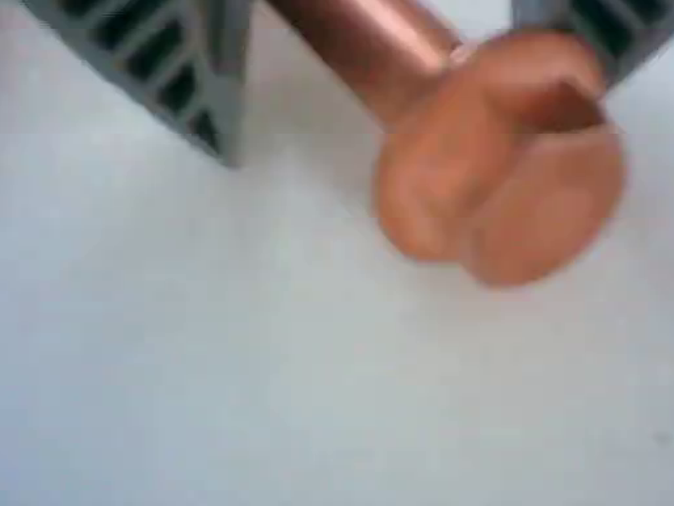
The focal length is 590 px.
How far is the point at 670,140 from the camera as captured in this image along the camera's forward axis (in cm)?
11.9

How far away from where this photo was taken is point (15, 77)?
0.11 m

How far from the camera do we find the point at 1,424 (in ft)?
0.47

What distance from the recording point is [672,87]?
0.11 m

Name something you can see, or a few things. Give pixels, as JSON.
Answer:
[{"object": "bolt", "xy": [496, 168]}]

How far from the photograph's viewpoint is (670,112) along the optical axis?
116 millimetres

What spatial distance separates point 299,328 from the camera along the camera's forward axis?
135 mm
